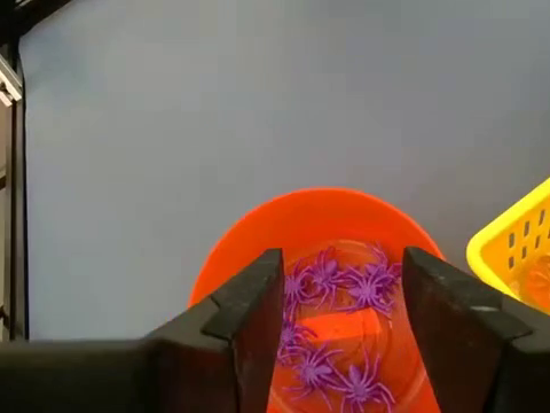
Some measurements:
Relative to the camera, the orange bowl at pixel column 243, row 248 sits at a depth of 0.187 metres.
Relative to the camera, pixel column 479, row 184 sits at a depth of 0.181 metres.
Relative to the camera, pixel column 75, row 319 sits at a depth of 0.262 metres.
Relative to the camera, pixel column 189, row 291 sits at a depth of 0.232 metres.
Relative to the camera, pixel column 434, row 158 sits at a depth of 0.196 metres.
